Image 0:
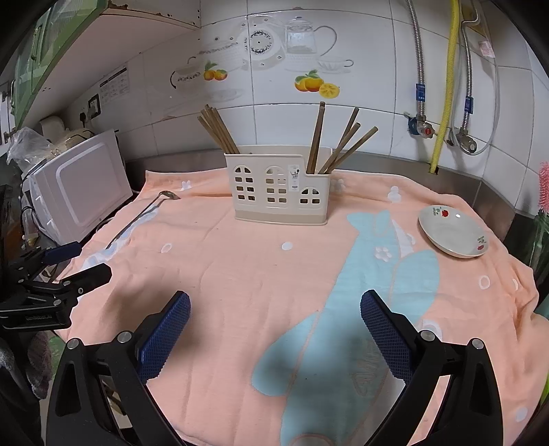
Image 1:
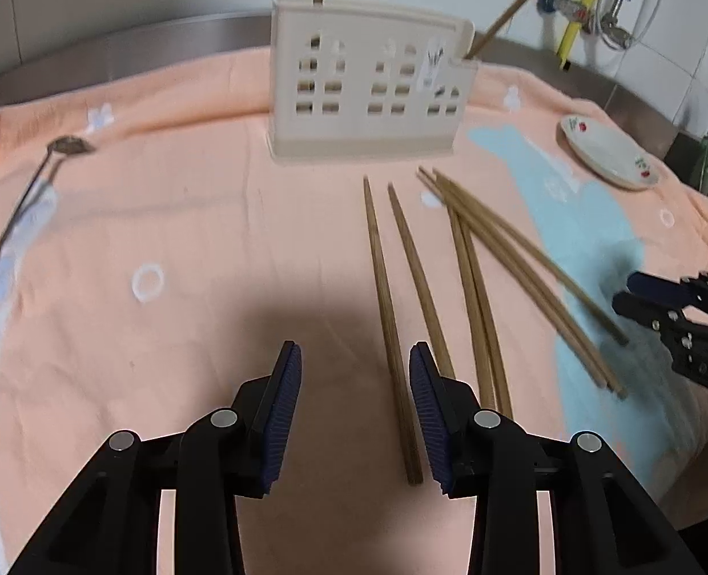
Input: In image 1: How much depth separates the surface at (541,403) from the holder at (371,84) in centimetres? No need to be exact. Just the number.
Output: 6
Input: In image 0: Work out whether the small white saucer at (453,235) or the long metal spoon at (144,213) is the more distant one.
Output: long metal spoon
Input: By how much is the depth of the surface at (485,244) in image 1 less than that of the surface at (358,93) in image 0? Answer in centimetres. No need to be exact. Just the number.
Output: 10
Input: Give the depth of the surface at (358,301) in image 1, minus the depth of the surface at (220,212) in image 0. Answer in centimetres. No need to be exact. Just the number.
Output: -25
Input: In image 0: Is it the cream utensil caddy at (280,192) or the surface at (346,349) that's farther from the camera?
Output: cream utensil caddy at (280,192)
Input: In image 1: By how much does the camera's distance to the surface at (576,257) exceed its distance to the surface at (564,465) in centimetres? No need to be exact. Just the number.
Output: 21
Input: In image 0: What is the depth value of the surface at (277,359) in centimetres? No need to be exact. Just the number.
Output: 21
